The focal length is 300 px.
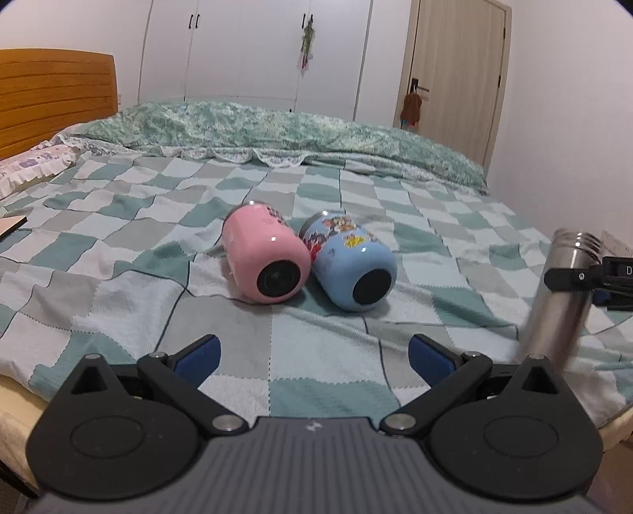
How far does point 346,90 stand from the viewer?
188.7cm

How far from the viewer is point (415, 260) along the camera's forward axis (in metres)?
0.448

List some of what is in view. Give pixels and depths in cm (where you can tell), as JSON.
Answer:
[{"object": "blue cartoon cup", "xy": [350, 269], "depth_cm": 29.0}, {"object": "steel cup", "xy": [561, 300]}, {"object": "pillow", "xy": [31, 166]}, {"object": "wooden headboard", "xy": [52, 99]}, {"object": "checked green blanket", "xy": [118, 237], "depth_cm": 39.2}, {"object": "pink cup", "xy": [265, 257], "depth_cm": 28.3}]

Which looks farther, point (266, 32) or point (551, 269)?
point (266, 32)

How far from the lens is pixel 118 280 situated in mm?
264

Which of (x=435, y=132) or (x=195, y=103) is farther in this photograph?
(x=435, y=132)

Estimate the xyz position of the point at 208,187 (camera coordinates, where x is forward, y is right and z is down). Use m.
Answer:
(0.623, -0.246, -0.172)

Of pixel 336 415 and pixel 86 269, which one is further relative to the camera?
pixel 86 269

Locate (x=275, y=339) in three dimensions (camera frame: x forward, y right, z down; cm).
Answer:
(26.7, -3.9, 7.0)

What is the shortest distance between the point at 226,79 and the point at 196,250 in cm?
202.9

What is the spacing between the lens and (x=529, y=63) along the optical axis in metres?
1.465

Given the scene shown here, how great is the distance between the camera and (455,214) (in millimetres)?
729

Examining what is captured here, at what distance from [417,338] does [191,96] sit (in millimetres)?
2384

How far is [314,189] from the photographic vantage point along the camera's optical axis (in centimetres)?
69.3

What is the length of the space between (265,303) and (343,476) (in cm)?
27.0

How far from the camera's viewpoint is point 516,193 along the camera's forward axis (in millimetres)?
1851

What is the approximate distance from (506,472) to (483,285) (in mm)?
427

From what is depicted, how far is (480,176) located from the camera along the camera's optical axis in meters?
1.102
